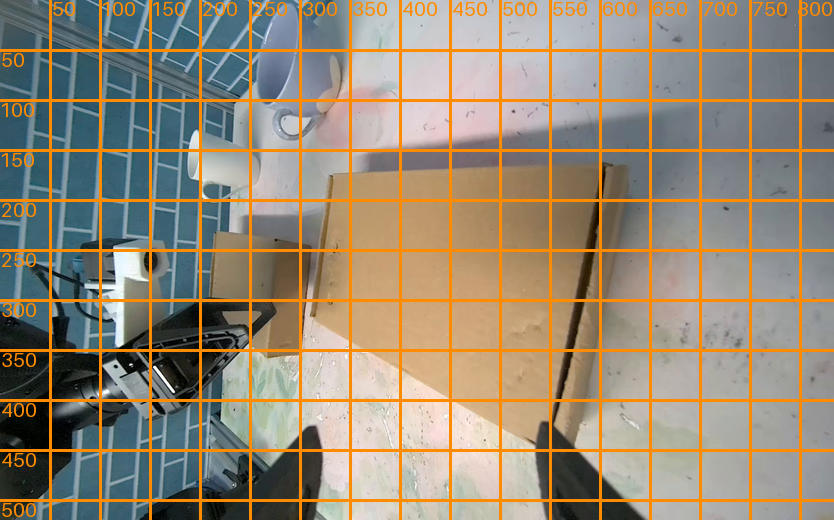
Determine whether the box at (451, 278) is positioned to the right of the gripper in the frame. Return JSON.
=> {"estimate": true}
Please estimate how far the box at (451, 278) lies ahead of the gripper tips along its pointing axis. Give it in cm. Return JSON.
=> {"estimate_cm": 13.6}
